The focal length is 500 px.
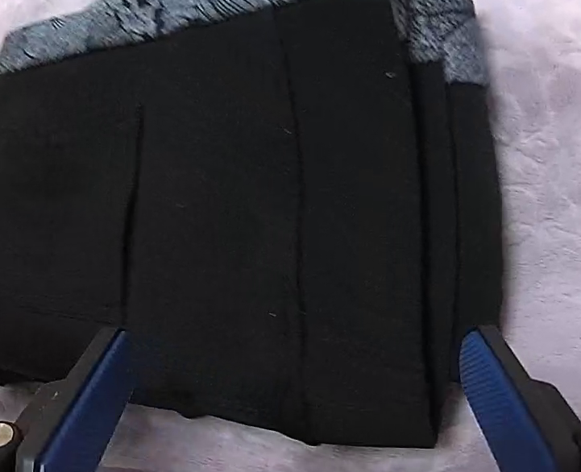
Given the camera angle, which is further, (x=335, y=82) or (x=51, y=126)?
(x=51, y=126)

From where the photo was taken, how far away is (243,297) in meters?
0.185

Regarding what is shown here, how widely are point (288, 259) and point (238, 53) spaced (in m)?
0.083

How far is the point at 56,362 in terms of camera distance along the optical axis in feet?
0.729

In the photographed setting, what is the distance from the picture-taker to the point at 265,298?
7.17 inches

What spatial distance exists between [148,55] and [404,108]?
4.70 inches

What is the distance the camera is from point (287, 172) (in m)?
0.179

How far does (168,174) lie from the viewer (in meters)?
0.200

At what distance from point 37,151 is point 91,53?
5.9cm

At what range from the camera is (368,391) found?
0.167m

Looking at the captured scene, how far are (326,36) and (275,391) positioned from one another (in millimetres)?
131

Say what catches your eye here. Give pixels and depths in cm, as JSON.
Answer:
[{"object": "pants", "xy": [245, 200], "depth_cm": 18.6}]

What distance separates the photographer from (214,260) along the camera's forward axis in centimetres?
19.1

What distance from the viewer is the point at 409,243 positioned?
16.4 cm

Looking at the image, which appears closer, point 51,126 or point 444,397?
point 444,397

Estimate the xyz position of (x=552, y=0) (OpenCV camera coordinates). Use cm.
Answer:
(13.2, -11.6, 20.4)

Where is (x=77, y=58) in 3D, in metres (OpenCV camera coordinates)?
(-0.109, -0.089, 0.225)
